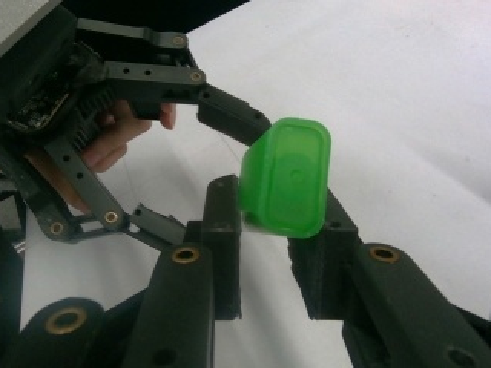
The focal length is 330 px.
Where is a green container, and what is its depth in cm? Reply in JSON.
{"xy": [286, 164], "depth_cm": 7.6}
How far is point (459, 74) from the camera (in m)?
0.263
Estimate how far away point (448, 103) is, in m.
0.248
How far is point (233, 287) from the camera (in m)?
0.079
